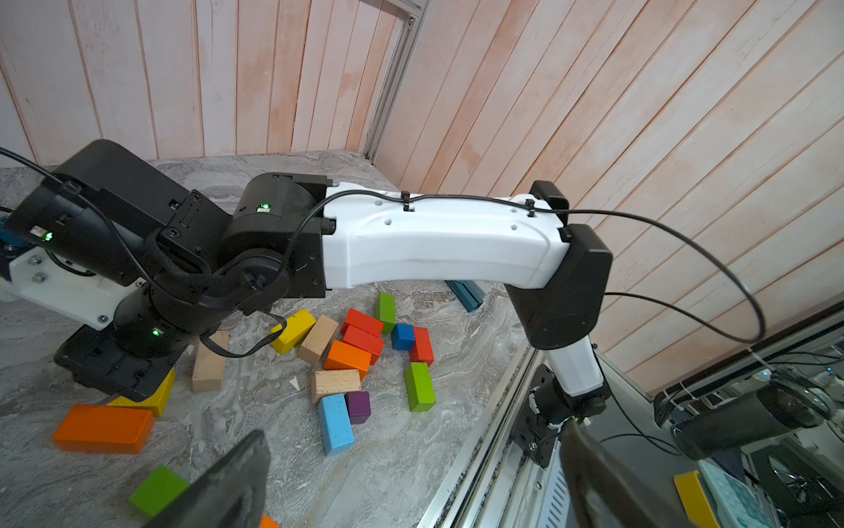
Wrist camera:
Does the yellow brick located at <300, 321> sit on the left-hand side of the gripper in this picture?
Yes
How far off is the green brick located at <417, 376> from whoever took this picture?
43.6 centimeters
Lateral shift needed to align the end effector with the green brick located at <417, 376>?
Right by 0.5 centimeters
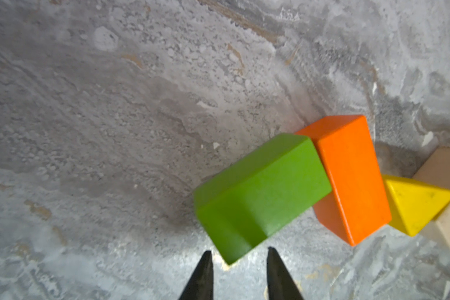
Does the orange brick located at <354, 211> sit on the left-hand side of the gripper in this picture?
No
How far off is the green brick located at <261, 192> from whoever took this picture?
8.8 centimeters
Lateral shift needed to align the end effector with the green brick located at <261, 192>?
Right by 1.0 centimeters
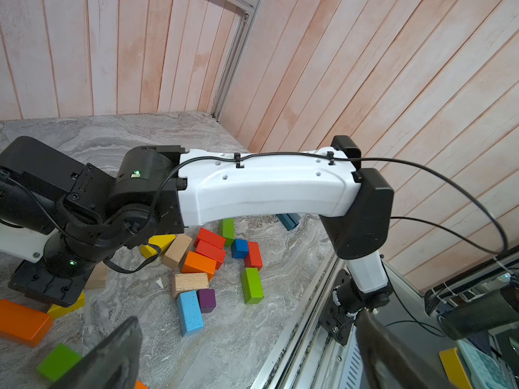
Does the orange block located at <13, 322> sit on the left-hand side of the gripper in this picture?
Yes
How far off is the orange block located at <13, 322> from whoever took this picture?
25.8 centimeters
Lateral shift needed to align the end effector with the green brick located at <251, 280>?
Right by 0.5 centimeters
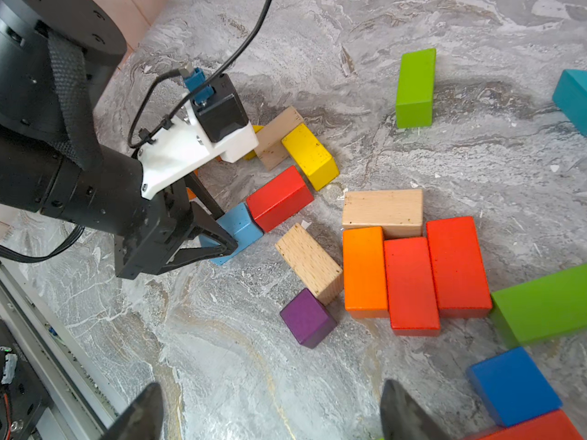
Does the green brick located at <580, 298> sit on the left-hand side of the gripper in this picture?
No
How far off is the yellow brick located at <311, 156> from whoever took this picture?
29.5 centimeters
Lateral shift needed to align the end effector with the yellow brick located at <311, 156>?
Right by 3.3 centimeters
